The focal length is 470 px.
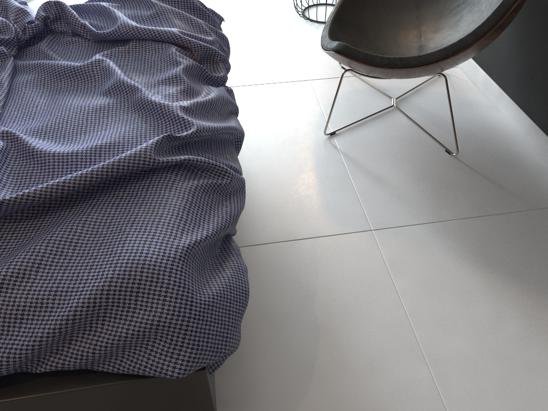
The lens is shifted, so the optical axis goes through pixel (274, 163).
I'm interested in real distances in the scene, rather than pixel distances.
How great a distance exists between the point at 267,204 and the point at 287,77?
0.96 m

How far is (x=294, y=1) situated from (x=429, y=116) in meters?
1.54

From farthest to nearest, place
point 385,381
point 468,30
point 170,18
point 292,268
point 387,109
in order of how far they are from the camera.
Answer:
point 387,109 → point 468,30 → point 170,18 → point 292,268 → point 385,381

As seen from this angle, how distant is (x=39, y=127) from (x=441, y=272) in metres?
1.36

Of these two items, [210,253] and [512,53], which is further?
[512,53]

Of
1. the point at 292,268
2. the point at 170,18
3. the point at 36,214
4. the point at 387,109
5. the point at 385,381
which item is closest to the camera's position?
the point at 36,214

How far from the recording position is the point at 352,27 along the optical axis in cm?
229

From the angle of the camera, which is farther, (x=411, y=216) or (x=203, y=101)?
(x=411, y=216)

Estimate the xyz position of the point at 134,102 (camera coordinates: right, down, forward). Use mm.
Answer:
(-413, -180, 1399)

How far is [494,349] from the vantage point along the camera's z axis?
1401mm

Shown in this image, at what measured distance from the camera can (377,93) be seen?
2449 mm

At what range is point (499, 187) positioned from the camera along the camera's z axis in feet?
6.31

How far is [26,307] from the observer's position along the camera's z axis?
977 millimetres

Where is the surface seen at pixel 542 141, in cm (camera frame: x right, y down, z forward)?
(115, -9, 203)

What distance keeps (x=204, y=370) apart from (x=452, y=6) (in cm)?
195

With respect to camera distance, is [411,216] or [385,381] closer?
[385,381]

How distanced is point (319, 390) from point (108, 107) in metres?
1.01

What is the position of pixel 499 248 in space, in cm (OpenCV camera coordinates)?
(81, 30, 169)

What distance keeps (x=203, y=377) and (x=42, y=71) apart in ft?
3.68

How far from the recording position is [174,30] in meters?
1.61

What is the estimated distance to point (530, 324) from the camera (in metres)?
1.46

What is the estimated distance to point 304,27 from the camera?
3041 mm

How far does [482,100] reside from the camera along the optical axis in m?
2.40
